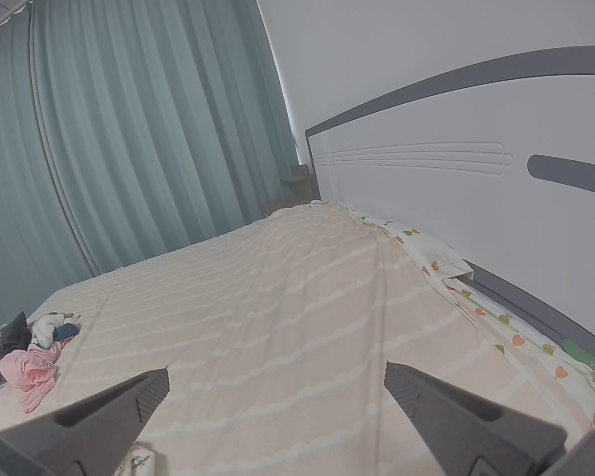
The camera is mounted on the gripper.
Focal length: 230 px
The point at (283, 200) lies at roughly 170 cm from the camera.
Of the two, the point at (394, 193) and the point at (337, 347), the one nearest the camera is the point at (337, 347).
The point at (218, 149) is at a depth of 146 cm.
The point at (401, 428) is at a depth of 22 cm.
